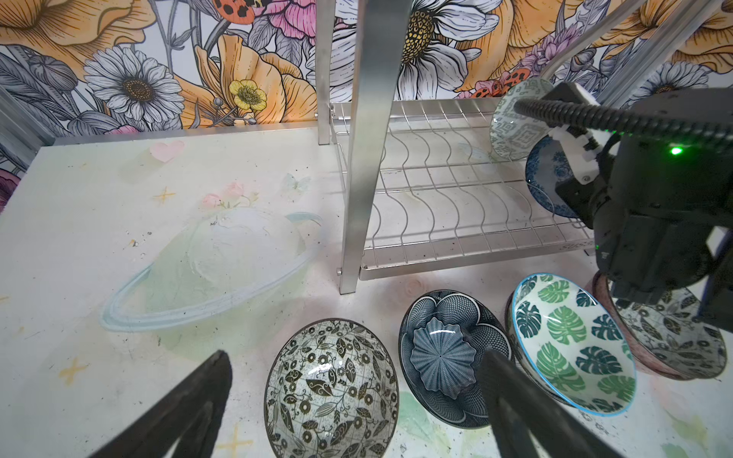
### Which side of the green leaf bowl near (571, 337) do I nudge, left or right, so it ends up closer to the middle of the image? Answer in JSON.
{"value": "right"}

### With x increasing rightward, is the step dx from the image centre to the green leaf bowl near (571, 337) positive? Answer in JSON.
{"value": "yes"}

